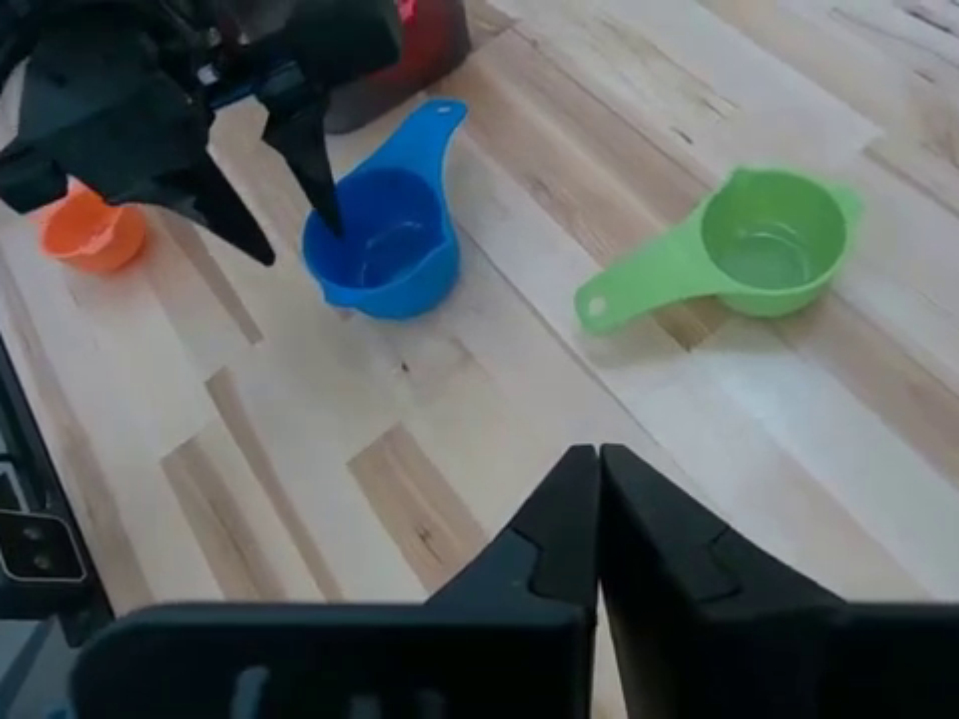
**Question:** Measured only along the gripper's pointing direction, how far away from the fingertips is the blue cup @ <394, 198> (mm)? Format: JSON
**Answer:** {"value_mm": 287}

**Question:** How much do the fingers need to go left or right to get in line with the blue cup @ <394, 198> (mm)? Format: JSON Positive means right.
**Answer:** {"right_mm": -94}

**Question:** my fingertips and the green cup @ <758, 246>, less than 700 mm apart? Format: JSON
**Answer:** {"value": true}

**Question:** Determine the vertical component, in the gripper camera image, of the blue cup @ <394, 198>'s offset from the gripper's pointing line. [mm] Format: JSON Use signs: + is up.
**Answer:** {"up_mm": 11}

